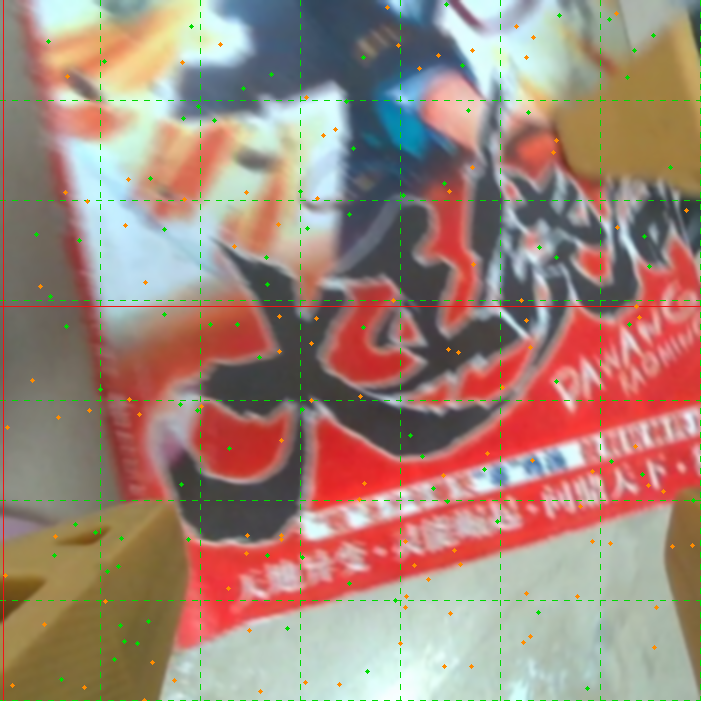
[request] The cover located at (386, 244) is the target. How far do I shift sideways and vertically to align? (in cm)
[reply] Left by 1.0 centimetres and up by 0.7 centimetres
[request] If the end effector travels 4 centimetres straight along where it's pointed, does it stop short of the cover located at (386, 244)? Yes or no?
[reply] Yes
